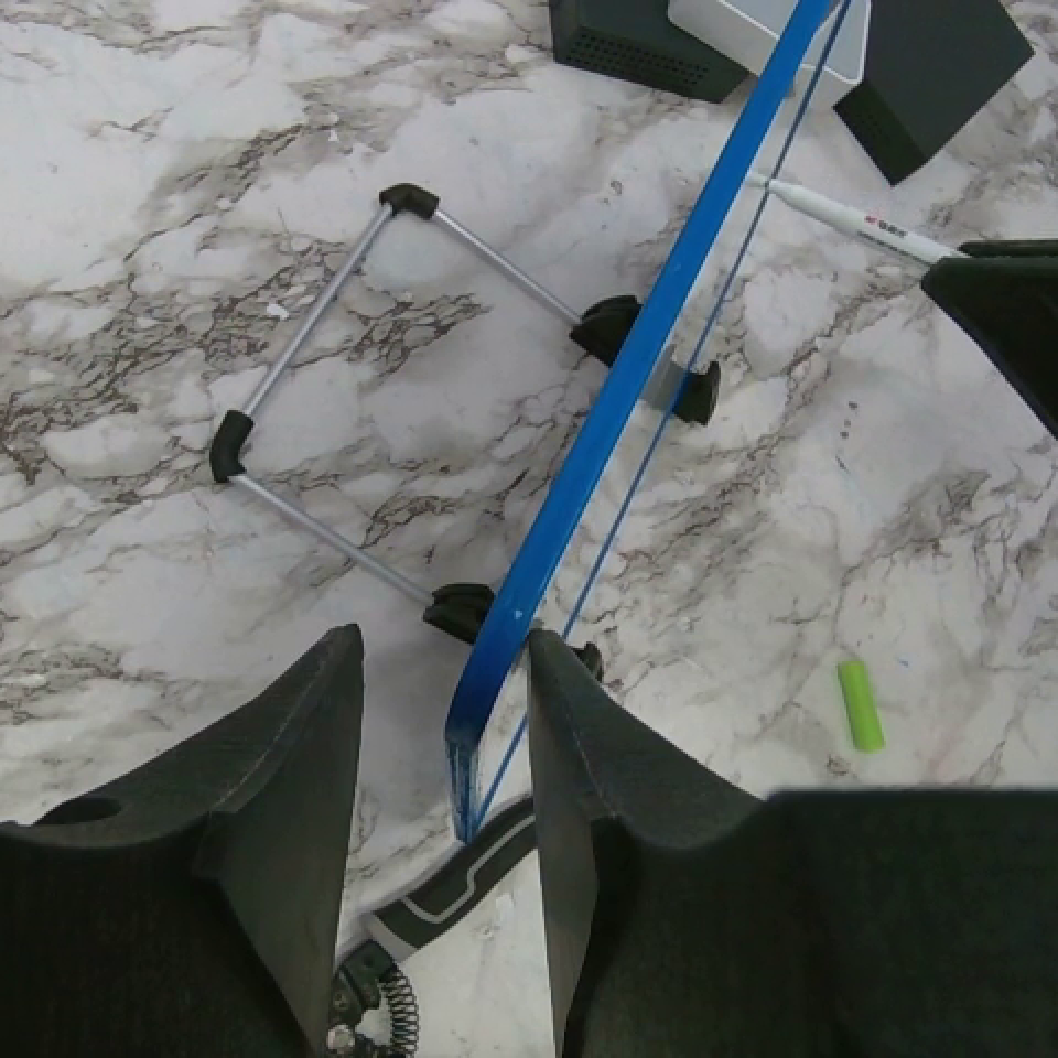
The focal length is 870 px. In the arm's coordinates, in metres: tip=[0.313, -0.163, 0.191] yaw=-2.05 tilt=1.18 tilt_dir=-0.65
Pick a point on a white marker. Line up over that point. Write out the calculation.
White marker: at (812, 203)
Where the gripper would land: (444, 649)
Gap right in the image ≈ 0.161 m
Gap up in the image ≈ 0.180 m
Image right, in the arm's axes = (cos(yaw), sin(yaw)) = (cos(-2.05), sin(-2.05)) = (-0.461, -0.887)
Image up, in the arm's axes = (-sin(yaw), cos(yaw)) = (0.887, -0.461)
Move = gap right * image right + gap up * image up = 0.161 * (-0.461, -0.887) + 0.180 * (0.887, -0.461) = (0.085, -0.226) m
Target = tip + move = (0.313, -0.163) + (0.085, -0.226) = (0.398, -0.389) m
Length of the move = sqrt(0.085^2 + (-0.226)^2) = 0.241 m
Lined up to begin with (within 0.02 m)? 0.241 >= 0.02, so no
